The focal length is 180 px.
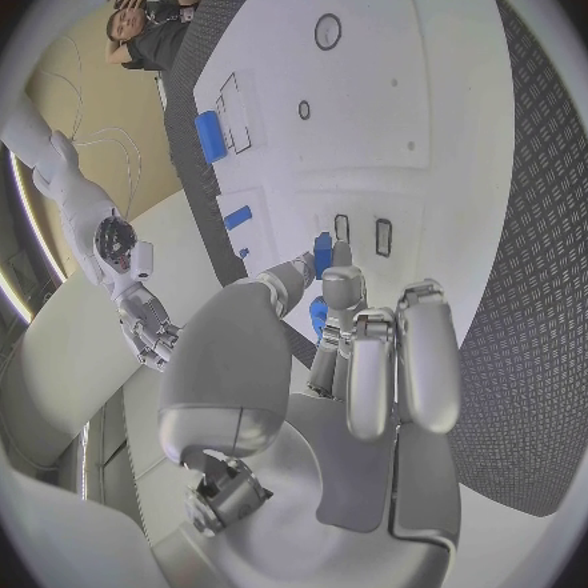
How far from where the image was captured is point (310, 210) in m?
0.163

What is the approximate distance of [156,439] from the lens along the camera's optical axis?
34.15 inches

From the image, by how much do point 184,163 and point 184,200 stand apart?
1.020 metres

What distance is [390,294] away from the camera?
0.453 ft

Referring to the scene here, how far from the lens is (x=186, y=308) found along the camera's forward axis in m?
1.453

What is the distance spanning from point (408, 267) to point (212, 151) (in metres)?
0.260

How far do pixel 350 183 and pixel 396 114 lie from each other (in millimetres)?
54

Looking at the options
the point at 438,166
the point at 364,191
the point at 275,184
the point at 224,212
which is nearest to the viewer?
the point at 438,166

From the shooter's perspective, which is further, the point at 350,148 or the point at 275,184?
the point at 275,184

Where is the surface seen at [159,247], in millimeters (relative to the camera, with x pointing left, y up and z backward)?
(1027, 283, -1142)

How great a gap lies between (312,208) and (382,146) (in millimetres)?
80

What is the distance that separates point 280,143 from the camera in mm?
149

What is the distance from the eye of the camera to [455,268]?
0.089 meters

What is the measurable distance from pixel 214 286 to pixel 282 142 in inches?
64.29

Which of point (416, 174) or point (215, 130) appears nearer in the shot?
point (416, 174)

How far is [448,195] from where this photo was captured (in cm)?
7.5

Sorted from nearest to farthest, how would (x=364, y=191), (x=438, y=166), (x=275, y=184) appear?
(x=438, y=166) → (x=364, y=191) → (x=275, y=184)

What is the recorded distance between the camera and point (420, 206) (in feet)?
0.295

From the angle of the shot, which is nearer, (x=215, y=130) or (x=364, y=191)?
(x=364, y=191)

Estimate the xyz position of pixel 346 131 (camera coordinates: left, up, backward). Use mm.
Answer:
(-34, 87, -99)

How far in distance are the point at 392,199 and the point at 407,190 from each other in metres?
0.011

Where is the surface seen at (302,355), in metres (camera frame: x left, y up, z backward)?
(-0.017, -0.104, -0.373)

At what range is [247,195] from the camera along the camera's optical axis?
21.9 cm
